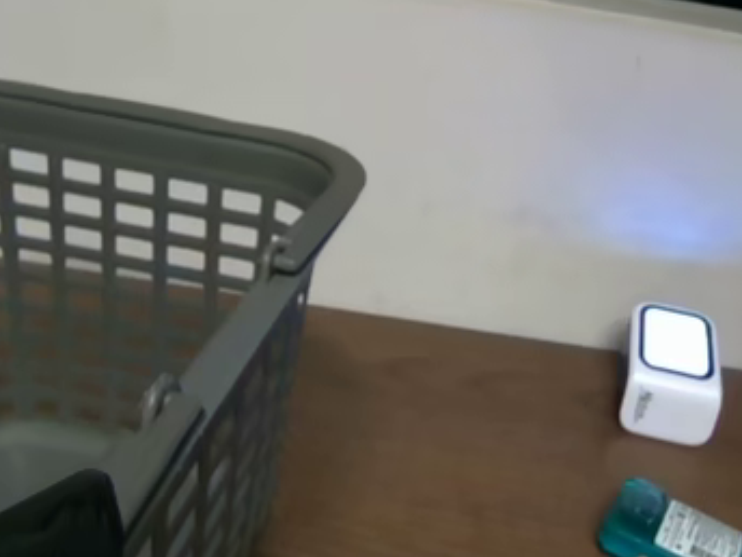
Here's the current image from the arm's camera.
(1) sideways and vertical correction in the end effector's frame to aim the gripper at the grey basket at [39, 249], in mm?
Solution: Left: 264 mm / down: 118 mm
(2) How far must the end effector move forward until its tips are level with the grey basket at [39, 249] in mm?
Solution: 337 mm
